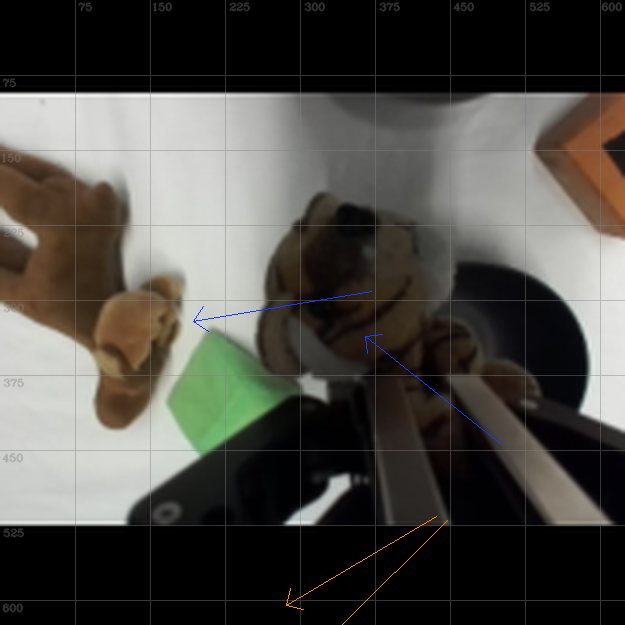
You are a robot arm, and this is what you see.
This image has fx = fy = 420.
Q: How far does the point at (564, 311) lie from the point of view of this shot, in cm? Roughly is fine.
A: 27
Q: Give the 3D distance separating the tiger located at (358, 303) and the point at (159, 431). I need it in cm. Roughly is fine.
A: 32
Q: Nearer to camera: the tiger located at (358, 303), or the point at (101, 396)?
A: tiger located at (358, 303)
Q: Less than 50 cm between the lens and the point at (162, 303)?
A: yes
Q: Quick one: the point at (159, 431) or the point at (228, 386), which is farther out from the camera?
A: point at (159, 431)
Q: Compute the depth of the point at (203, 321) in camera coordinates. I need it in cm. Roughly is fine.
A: 34
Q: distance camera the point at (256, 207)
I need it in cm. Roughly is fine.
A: 31
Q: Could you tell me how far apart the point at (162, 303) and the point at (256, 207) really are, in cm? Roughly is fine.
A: 10
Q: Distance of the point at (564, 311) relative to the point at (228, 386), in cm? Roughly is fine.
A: 24
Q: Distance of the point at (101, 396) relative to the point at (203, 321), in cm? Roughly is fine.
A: 10
